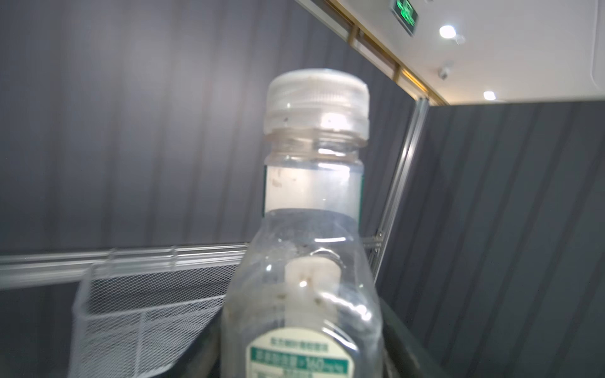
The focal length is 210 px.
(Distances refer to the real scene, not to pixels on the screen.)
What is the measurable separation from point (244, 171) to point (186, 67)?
18.8 cm

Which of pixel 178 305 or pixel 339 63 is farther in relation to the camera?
pixel 339 63

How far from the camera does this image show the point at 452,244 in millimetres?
624

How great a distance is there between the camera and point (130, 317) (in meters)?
0.27

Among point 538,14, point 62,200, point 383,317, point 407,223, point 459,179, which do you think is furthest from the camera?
point 538,14

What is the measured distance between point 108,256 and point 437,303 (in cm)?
81.0

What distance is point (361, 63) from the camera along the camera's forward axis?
531 millimetres

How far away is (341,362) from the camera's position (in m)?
0.06

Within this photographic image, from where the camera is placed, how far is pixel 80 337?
245 millimetres

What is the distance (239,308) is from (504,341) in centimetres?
75.5

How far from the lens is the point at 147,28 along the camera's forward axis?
29.4 centimetres

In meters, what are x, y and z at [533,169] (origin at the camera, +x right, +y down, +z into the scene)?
(0.550, -0.043, 0.505)

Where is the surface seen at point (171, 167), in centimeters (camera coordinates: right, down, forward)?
(-22.1, -3.4, 35.7)

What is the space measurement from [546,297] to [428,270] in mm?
248

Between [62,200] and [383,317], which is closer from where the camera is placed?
[383,317]

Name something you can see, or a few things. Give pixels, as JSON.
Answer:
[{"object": "clear bottle", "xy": [314, 229]}]

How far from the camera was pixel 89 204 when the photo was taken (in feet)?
1.02

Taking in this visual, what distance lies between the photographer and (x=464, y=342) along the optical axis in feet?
1.92
